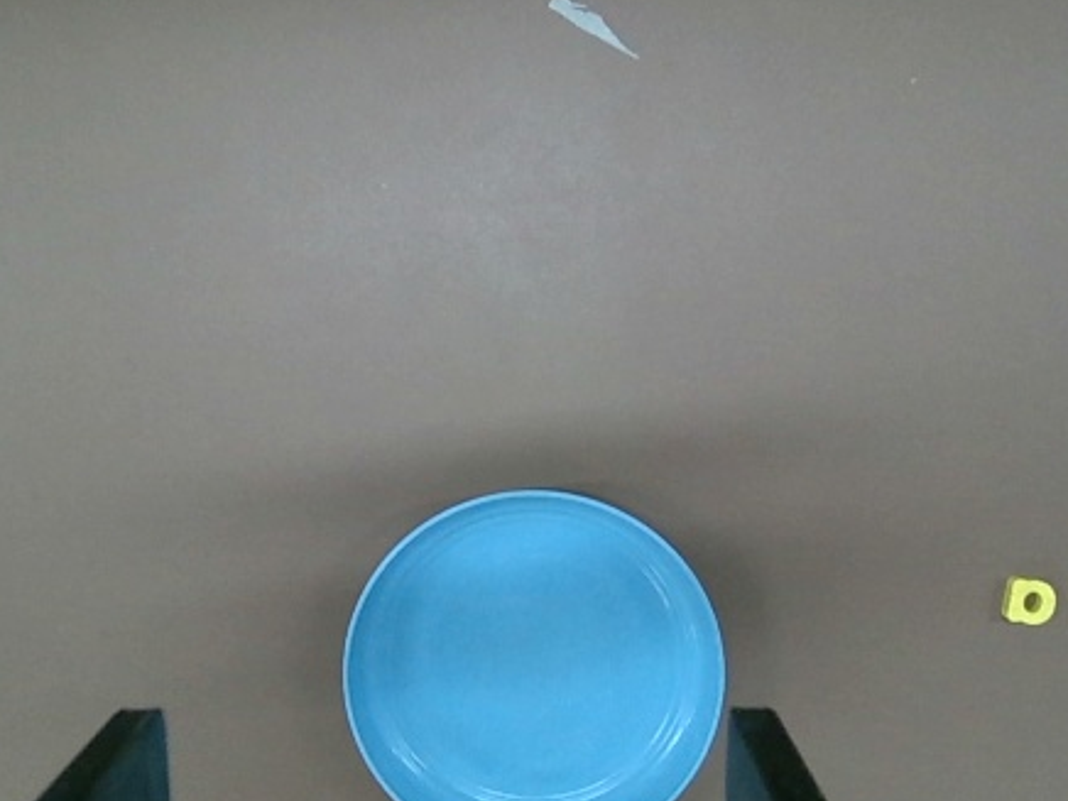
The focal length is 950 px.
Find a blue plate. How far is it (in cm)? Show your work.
Position in the image: (537, 660)
Edges: (344, 674), (723, 674)
Apparent size = 723 − 344 = 379 px
Real size ≈ 19.7 cm
Depth = focal length × real size / apparent size = 950 × 19.7 / 379 = 49.4 cm
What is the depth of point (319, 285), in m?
0.499
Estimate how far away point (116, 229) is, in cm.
49.7
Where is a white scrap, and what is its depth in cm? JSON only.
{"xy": [581, 15], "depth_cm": 48.8}
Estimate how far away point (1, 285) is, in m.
0.499
